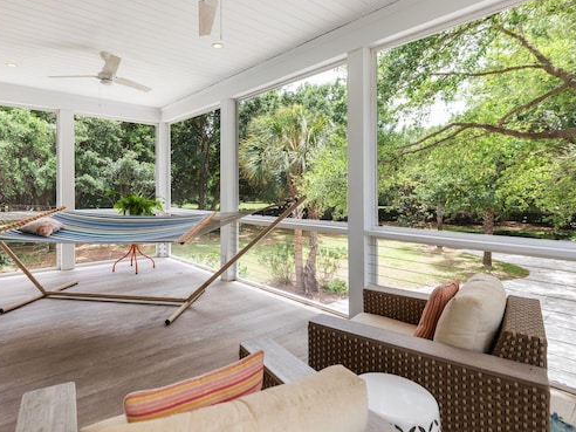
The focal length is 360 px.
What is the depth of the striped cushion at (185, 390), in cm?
79.6
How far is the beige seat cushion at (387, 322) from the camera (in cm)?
195.2
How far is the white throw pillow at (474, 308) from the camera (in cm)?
140.9
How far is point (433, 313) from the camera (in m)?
1.63
